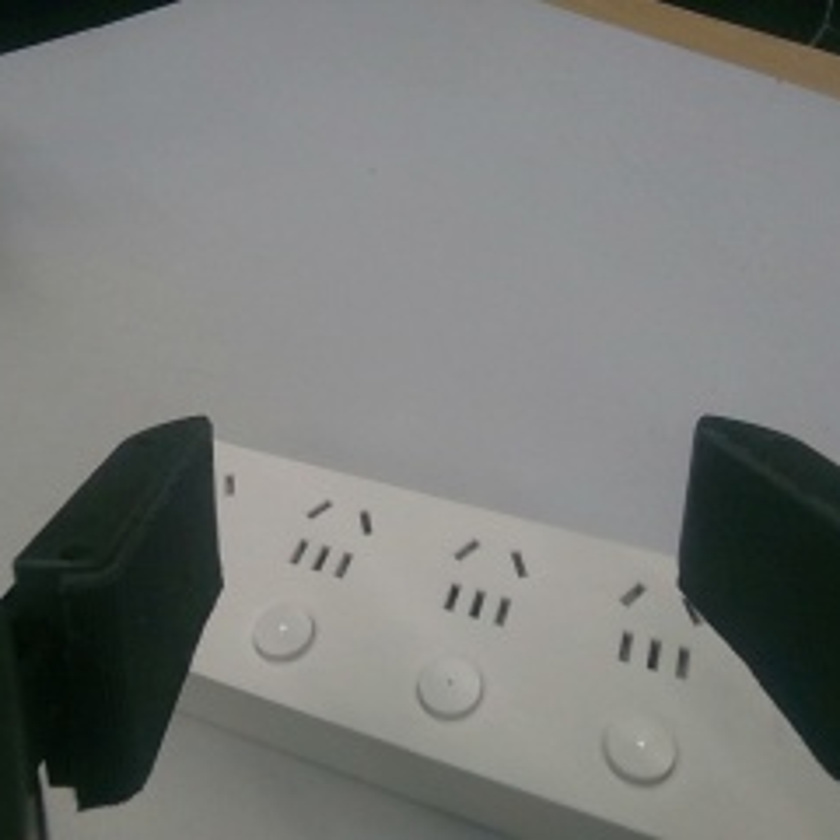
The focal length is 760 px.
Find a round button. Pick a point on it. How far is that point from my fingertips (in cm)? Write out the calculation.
Where the fingertips would meet: pixel (426, 464), depth ≈ 11.2 cm
Round button: pixel (453, 687), depth ≈ 17.2 cm
Ahead = object depth - fingertip depth = 17.2 - 11.2 = 6.0 cm
Right of the fingertips ≈ 1.1 cm
Down from the fingertips ≈ 5.4 cm
Straight-line distance = √(ahead² + right² + down²) = √(6.0² + 1.1² + 5.4²) = 8.1 cm
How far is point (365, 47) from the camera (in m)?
0.512
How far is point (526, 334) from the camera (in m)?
0.300
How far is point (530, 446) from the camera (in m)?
0.261
